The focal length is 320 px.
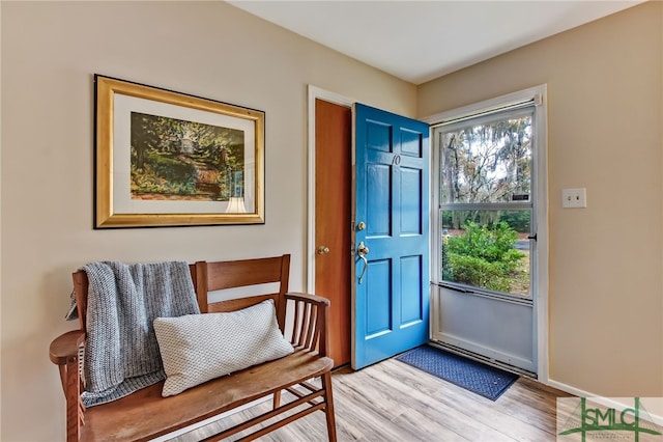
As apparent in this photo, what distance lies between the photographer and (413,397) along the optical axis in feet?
6.37

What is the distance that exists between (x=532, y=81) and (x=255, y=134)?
6.16ft

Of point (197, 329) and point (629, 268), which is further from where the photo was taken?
point (629, 268)

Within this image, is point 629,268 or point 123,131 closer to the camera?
point 123,131

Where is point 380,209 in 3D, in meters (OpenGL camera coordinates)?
(0.37, 0.09, -2.39)

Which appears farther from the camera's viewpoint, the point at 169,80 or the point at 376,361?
the point at 376,361

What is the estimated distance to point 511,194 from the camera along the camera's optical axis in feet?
7.70

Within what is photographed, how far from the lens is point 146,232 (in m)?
1.51

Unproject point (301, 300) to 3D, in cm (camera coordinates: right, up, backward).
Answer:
(-15, -41, -167)

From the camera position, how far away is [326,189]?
223 cm

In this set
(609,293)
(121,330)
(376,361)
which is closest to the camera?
(121,330)

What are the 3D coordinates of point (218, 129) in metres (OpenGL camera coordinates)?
(-0.61, 0.49, -1.72)

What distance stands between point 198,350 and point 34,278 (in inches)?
27.5

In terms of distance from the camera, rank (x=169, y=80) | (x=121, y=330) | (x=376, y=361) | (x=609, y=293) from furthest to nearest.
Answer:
1. (x=376, y=361)
2. (x=609, y=293)
3. (x=169, y=80)
4. (x=121, y=330)

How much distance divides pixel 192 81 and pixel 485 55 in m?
2.02

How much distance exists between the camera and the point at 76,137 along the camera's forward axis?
4.38ft

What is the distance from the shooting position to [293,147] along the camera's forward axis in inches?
80.0

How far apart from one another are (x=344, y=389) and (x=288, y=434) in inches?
19.9

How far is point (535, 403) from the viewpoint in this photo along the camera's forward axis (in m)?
1.90

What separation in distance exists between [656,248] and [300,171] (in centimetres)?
201

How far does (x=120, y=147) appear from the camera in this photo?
1424 millimetres

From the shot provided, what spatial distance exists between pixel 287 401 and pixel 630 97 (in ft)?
8.55

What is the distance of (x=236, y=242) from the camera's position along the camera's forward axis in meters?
1.80
